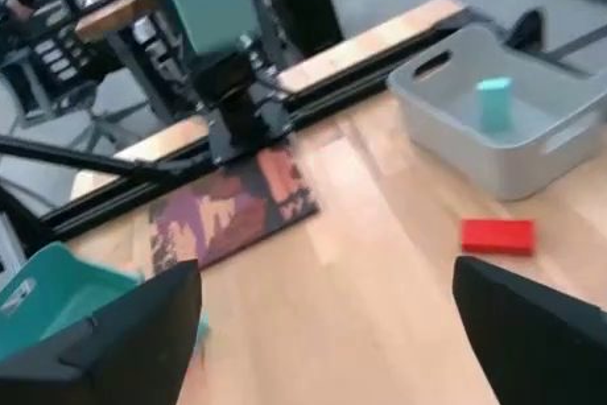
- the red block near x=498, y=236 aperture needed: 3.3 cm.
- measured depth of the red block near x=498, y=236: 38.1 cm.
